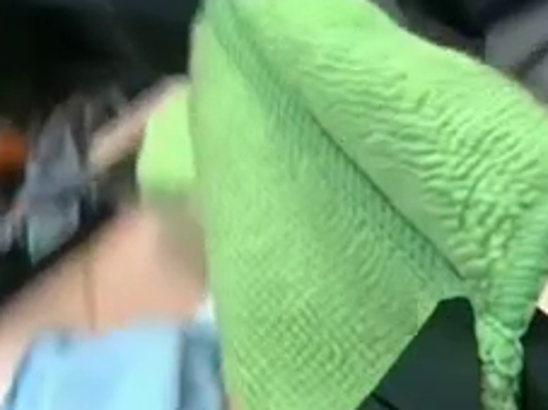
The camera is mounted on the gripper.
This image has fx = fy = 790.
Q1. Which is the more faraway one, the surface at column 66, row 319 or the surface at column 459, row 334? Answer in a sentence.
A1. Between the surface at column 66, row 319 and the surface at column 459, row 334, the greater distance from the camera belongs to the surface at column 66, row 319.

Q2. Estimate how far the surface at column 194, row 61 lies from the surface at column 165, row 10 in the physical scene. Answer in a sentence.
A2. In the real scene, the surface at column 165, row 10 and the surface at column 194, row 61 are separated by 1.2 cm, point to point.

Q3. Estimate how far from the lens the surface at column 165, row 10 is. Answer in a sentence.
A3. Seen from the camera, the surface at column 165, row 10 lies at a depth of 17.0 cm.

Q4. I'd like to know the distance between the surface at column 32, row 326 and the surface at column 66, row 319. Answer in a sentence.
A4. The 3D distance between the surface at column 32, row 326 and the surface at column 66, row 319 comes to 4.4 cm.

